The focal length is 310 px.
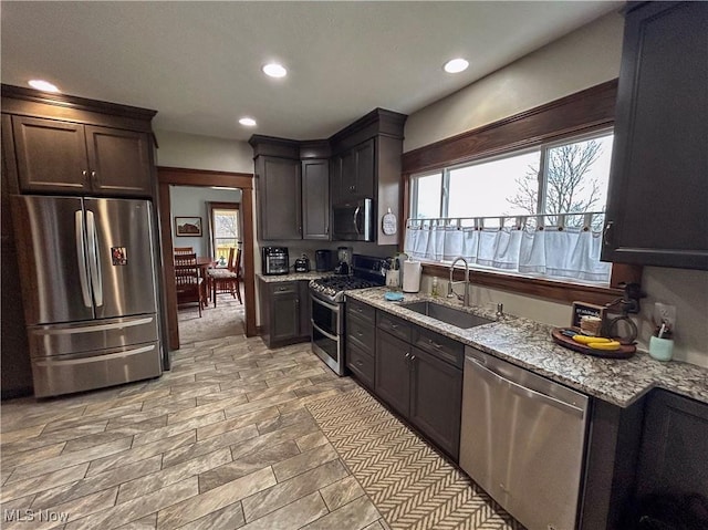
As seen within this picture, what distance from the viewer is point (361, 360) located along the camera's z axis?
2.88 metres

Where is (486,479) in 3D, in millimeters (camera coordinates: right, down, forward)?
(727, 1179, 1691)

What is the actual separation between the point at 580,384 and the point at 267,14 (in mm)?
2304

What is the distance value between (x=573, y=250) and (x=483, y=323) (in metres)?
0.74

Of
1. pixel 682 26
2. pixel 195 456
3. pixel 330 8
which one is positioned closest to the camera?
pixel 682 26

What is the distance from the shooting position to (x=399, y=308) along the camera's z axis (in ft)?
7.87

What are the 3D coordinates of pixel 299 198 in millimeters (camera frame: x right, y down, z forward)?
(-727, -881, 4086)

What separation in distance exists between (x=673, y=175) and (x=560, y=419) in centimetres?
112

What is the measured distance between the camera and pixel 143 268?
2.91 m

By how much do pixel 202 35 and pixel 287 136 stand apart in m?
2.02

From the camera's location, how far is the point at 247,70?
2.20m

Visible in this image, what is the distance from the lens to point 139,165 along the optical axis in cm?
292

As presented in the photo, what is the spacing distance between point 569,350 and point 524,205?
1070mm

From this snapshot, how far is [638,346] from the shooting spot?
1.62m

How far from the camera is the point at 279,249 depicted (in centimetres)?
410

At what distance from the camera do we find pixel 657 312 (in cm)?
153

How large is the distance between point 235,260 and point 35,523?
583 centimetres

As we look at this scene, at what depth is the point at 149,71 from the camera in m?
2.20

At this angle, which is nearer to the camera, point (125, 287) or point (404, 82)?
point (404, 82)

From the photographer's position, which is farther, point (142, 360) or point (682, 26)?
point (142, 360)

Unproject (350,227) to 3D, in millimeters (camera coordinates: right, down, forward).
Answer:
(-43, -421, 3447)

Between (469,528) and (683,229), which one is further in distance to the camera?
(469,528)

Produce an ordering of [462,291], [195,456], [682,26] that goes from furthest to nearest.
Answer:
[462,291]
[195,456]
[682,26]
